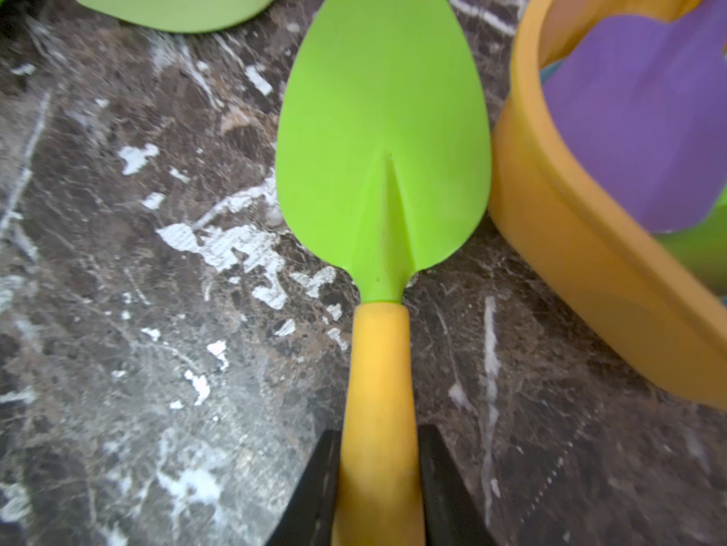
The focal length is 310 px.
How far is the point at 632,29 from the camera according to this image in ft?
0.402

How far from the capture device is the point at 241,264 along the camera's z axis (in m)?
0.141

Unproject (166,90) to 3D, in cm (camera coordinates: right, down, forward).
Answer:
(-10.1, -8.7, 15.9)

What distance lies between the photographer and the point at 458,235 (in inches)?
4.17

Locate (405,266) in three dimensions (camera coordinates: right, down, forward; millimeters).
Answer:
(14, -2, 102)

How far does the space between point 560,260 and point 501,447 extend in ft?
0.245

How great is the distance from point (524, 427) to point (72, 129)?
0.249 metres

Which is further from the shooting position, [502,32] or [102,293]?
[502,32]

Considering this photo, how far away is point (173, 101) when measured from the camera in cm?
15.8

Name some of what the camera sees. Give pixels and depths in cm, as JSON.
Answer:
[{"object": "green shovel", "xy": [384, 142], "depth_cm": 10.3}, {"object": "orange-yellow storage box", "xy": [575, 245], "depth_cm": 9.1}]

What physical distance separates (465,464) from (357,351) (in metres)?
0.076

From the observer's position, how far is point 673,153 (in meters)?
0.111

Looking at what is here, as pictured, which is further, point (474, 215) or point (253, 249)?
point (253, 249)

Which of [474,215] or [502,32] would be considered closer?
[474,215]

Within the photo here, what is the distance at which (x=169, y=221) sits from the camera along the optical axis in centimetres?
14.5

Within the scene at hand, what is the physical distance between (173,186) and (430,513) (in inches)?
6.31

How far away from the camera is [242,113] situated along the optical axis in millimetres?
156

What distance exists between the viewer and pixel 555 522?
11.8cm
